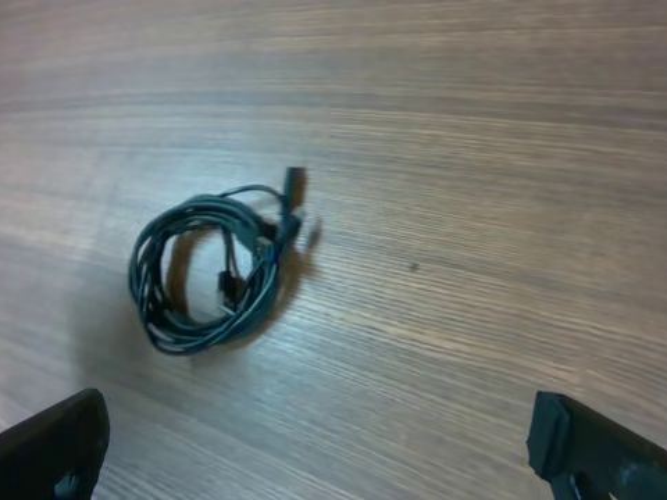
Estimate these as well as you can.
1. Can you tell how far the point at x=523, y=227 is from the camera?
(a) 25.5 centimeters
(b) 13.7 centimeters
a
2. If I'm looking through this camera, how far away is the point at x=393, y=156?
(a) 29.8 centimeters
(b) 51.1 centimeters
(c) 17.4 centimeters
a
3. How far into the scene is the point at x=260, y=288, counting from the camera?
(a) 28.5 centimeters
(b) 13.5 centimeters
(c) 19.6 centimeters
a
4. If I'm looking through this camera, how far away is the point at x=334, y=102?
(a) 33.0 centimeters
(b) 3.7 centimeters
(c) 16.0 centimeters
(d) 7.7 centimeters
a
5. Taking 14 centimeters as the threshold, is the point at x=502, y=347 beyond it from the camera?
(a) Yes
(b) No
a
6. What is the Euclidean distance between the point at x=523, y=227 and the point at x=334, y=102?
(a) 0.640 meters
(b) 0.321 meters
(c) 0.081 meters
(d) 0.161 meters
d
